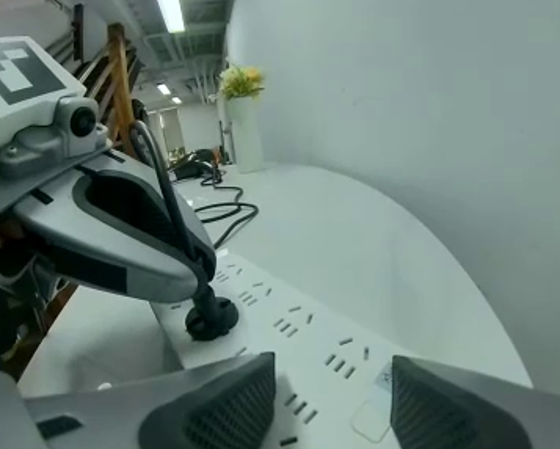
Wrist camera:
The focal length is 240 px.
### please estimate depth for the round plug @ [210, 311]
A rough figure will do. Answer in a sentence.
I'd estimate 6 inches.

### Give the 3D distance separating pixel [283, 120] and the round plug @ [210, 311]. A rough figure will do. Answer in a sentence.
It comes to 41 inches.

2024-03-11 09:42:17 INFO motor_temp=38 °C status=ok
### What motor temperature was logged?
38 °C

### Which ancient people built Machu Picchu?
The Inca built Machu Picchu.

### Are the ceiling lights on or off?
They're on.

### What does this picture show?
A gripper's view of a white table against a pale wall, with a white power strip, a black plug on a cable, another gripper at the left and flowers in the background.

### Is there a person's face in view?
No, there isn't.

